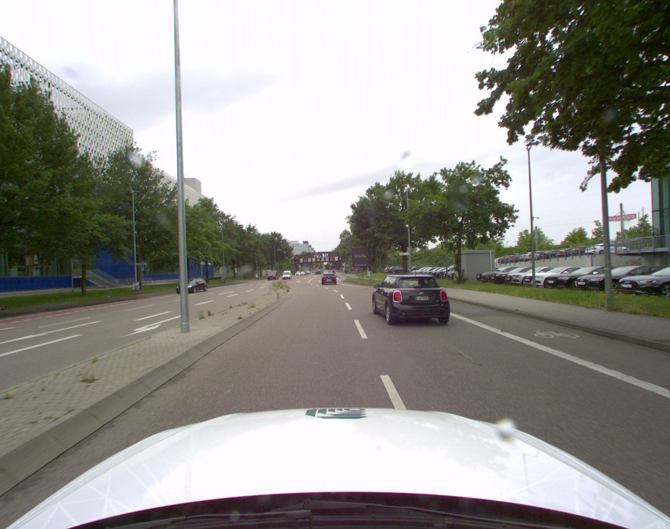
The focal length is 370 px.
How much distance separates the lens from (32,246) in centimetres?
3116

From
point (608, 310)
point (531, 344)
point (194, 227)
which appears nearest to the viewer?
point (531, 344)

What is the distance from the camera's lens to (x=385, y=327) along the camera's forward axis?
9621 mm

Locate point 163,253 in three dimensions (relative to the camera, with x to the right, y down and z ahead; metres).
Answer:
(-25.62, -1.59, 54.38)

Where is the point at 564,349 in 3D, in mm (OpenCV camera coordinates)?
(4192, 1542, 6767)

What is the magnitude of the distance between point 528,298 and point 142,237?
153 ft

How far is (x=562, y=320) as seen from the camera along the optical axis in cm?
966

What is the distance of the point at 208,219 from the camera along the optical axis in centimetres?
6122

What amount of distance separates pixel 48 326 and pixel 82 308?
1190 cm

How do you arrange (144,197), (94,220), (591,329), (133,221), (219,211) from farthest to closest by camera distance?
(219,211), (144,197), (133,221), (94,220), (591,329)

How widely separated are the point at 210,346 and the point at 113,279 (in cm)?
5718

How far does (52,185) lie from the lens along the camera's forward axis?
2480cm

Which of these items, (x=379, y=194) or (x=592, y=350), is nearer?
(x=592, y=350)

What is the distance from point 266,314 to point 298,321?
2308 mm

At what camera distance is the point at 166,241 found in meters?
44.8

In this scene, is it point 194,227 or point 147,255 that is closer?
point 147,255

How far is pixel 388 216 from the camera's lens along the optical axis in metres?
43.9

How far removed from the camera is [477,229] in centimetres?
2421

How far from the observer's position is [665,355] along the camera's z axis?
6.24 meters

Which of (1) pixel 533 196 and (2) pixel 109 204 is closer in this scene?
(1) pixel 533 196

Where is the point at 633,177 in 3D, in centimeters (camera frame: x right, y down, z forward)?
(971, -281, 1215)

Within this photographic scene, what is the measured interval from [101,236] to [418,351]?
3495 cm

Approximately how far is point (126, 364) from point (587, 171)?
14.7 metres
